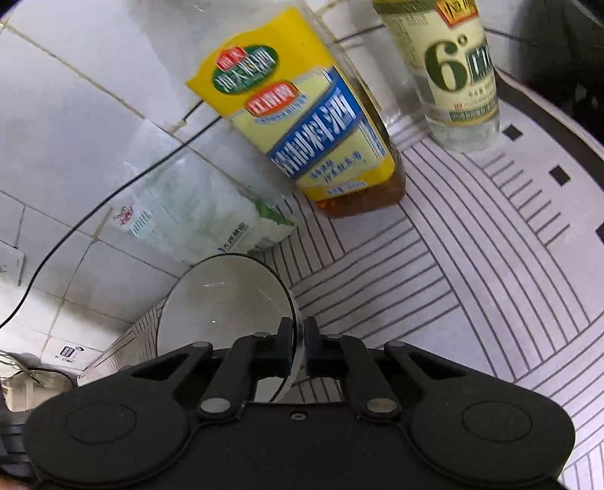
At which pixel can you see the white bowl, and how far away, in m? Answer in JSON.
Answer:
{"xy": [225, 301], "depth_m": 0.192}

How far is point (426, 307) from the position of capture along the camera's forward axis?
16.5cm

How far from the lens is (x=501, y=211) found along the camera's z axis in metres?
0.154

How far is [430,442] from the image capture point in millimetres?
42

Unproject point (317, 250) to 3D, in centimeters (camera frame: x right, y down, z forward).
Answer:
(1.5, -1.0, 23.1)

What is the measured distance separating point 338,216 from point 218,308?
0.388 feet

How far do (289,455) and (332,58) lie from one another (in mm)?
156

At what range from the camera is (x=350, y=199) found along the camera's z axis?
0.203m

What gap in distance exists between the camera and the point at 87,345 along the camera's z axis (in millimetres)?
407

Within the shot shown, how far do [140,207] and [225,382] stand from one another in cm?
19.0

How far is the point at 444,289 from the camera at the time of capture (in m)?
0.162

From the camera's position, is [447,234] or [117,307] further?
[117,307]

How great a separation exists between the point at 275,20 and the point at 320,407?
0.143m

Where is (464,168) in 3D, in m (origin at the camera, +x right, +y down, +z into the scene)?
(0.127, -0.071, 0.180)

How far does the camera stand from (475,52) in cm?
10.6

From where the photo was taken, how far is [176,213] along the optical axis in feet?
0.662

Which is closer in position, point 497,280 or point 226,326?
point 497,280

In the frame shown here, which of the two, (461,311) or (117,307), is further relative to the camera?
(117,307)
